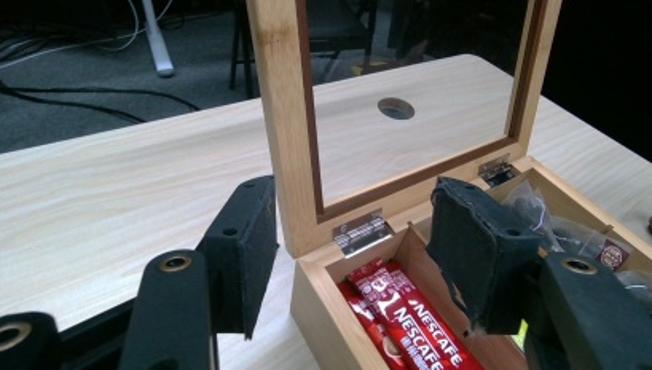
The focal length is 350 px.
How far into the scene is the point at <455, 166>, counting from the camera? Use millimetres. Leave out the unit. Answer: 253
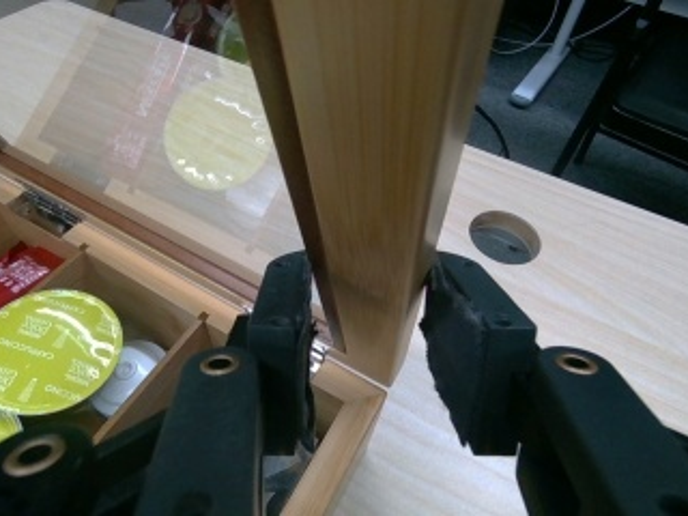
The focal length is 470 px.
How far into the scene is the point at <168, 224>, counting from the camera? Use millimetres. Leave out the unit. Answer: 204
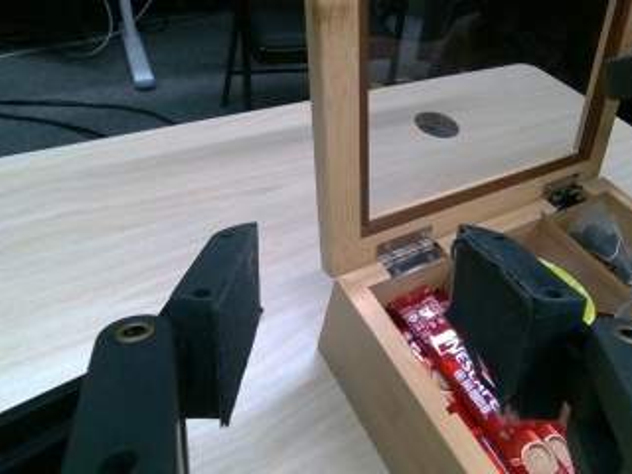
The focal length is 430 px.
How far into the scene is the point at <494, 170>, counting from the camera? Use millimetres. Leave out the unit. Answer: 259
